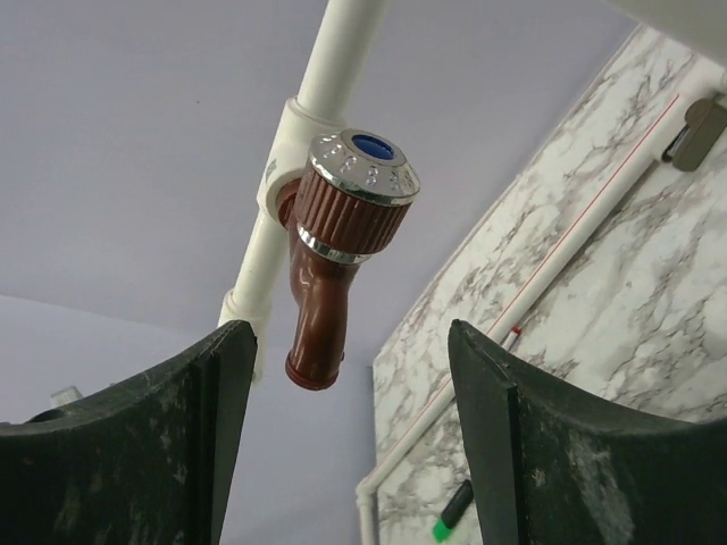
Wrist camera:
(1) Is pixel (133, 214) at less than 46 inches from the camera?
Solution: yes
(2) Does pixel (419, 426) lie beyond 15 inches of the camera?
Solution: yes
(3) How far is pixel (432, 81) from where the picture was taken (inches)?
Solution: 24.0 inches
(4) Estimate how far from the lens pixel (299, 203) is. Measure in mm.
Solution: 147 millimetres
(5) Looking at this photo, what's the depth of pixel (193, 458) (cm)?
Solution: 10.0 centimetres
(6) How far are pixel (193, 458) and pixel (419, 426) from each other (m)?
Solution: 0.723 metres
